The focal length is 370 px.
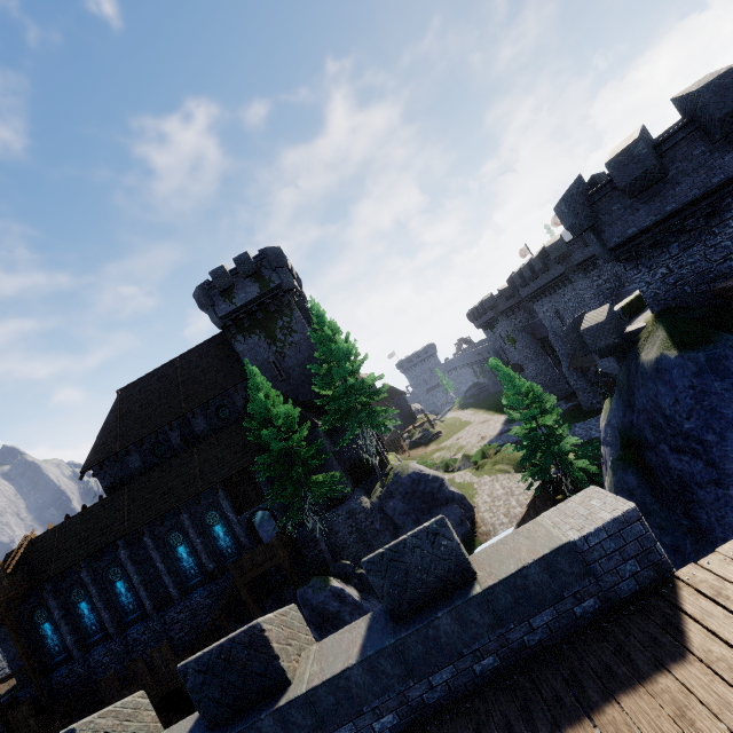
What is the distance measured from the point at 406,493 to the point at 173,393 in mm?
20919

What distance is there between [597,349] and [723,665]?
17339 mm

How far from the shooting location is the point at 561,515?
217 inches

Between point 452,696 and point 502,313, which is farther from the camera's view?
point 502,313

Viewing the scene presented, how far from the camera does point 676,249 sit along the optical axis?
1505cm

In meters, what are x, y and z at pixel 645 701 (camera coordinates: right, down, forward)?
(2.77, 3.33, 3.64)

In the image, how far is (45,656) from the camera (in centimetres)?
2580

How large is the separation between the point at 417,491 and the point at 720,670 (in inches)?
813

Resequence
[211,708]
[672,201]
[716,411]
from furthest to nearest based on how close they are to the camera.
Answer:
[672,201], [716,411], [211,708]

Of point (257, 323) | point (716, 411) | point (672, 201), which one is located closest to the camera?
point (716, 411)

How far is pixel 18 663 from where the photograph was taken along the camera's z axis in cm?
2588

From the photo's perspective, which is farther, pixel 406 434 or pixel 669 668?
pixel 406 434

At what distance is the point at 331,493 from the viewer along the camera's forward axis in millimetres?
24062

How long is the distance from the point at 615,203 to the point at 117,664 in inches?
1574

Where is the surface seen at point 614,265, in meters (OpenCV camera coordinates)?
(22.07, -9.02, 32.62)

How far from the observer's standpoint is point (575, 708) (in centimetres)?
391

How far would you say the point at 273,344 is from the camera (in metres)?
29.8

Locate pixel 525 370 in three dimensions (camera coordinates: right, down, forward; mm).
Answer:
(22926, 579, 52969)

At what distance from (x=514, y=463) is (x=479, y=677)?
28.5 meters

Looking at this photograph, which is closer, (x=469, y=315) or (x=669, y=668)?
(x=669, y=668)

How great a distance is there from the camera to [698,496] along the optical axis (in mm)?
13602

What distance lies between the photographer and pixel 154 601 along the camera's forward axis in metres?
25.8

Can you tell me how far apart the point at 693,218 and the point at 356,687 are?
18838 millimetres
